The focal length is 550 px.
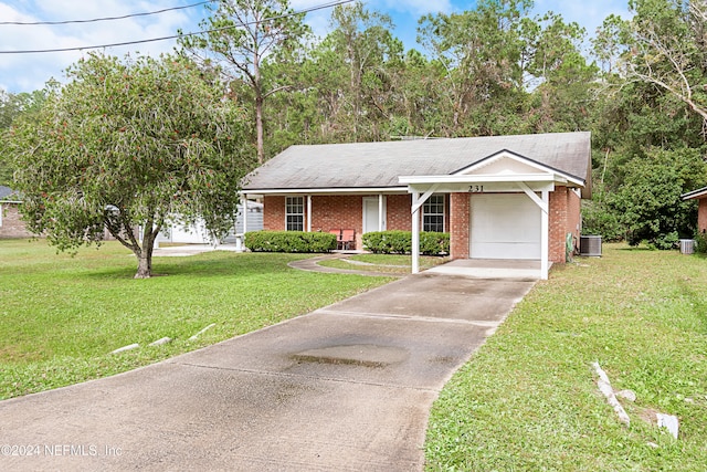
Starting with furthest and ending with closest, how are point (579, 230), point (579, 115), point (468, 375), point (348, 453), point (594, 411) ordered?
point (579, 115), point (579, 230), point (468, 375), point (594, 411), point (348, 453)

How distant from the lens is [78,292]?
37.9 feet

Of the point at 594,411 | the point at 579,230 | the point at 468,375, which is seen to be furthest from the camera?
the point at 579,230

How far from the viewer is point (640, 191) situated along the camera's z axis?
75.0 ft

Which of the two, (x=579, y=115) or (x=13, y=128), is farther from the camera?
(x=579, y=115)

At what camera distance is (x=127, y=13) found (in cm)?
1585

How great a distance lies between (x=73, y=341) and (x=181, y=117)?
21.5 ft

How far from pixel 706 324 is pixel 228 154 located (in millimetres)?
10637

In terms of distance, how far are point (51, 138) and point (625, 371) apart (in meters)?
12.2

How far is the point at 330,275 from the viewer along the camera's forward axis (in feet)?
45.4

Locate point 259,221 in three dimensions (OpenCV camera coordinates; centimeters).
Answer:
(-528, -80, 3078)

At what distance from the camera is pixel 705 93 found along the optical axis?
2922cm

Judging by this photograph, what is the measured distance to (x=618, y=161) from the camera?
33.5m

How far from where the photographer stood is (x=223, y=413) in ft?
14.7

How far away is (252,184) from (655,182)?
1672 centimetres

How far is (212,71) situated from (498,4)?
76.0 feet

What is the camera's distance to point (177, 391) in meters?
5.04

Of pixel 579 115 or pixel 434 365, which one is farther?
pixel 579 115

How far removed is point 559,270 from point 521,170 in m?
3.07

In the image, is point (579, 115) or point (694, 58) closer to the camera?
point (694, 58)

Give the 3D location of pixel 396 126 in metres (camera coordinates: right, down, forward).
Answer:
(3.07, -7.89, 39.72)

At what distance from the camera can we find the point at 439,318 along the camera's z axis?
27.4ft

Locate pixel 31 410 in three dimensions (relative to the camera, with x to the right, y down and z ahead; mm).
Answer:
(-2672, 1449, 4570)
